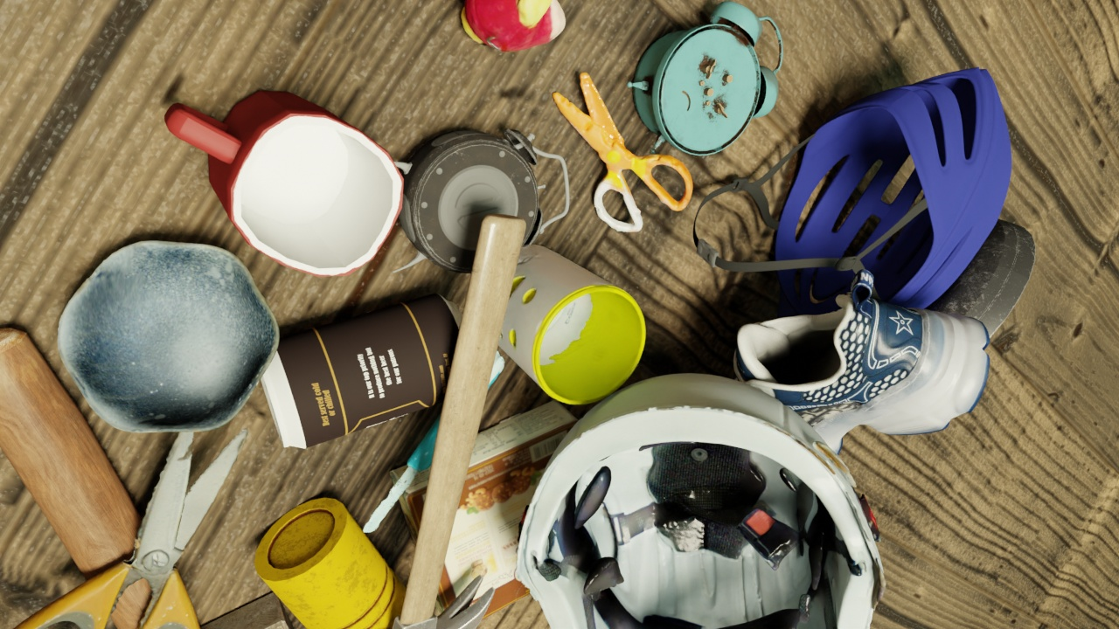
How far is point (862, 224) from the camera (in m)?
0.536
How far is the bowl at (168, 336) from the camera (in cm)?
45.9
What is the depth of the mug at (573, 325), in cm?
55.4
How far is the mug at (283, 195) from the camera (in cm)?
43.6
